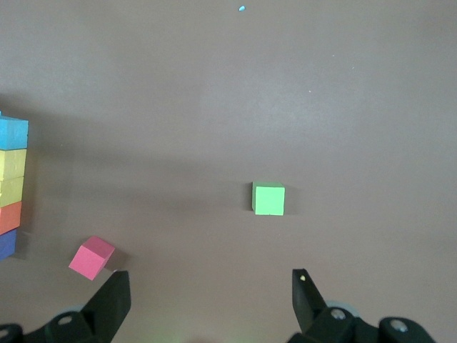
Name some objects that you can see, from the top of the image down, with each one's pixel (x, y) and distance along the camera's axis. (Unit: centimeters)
1. blue cube: [13, 132], 57.1 cm
2. yellow cube: [12, 162], 58.1 cm
3. yellow cube: [11, 191], 59.7 cm
4. green cube: [268, 198], 56.9 cm
5. orange cube: [10, 215], 60.9 cm
6. blue cube: [8, 239], 61.9 cm
7. pink cube: [93, 254], 59.3 cm

